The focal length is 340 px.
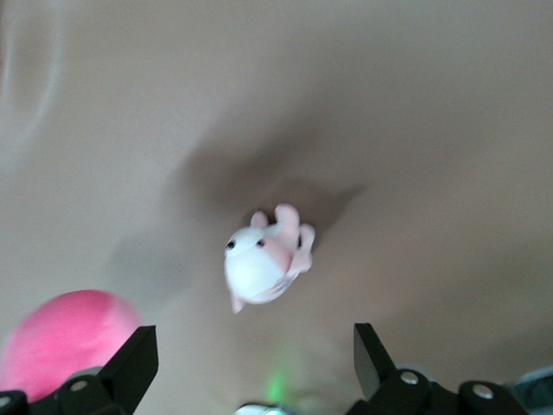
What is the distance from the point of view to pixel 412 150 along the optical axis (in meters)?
0.49

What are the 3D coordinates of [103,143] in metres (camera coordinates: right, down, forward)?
(-0.303, -0.114, 0.574)

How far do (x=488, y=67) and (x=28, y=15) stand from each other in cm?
62.5

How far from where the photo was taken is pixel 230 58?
458 millimetres

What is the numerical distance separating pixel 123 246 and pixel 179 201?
201 mm

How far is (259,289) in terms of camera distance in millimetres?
473

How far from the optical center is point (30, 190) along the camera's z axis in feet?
2.19

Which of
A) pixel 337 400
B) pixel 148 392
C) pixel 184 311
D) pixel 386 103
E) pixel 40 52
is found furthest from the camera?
pixel 148 392

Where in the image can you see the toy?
(60, 341)

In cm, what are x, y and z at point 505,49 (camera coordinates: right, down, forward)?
(27.1, -19.0, 39.5)

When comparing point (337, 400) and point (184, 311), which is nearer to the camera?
point (184, 311)

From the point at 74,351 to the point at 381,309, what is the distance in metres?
0.56

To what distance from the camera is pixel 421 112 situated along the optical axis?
0.45m

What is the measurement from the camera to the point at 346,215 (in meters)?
0.57

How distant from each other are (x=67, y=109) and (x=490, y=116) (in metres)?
0.64

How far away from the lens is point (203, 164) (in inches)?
22.24

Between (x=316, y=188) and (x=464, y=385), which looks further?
(x=316, y=188)

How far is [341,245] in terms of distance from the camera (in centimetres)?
61.1
